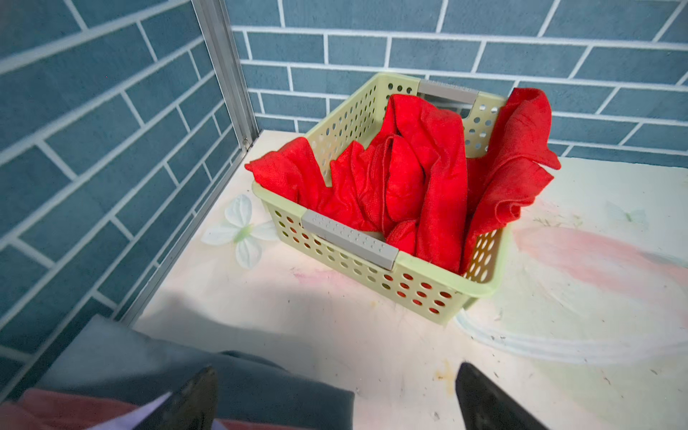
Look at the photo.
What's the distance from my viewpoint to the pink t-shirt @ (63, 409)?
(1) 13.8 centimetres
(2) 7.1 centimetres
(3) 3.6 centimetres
(1)
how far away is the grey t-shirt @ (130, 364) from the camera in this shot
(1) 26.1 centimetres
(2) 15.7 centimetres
(2)
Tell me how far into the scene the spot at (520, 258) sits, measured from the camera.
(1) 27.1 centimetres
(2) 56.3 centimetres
(1)
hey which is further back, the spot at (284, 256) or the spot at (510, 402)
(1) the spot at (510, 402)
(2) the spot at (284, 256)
(2)
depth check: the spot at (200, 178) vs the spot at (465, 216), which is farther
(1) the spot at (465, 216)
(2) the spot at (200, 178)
(2)
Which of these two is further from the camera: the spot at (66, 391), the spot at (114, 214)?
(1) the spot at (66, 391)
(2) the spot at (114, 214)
(2)
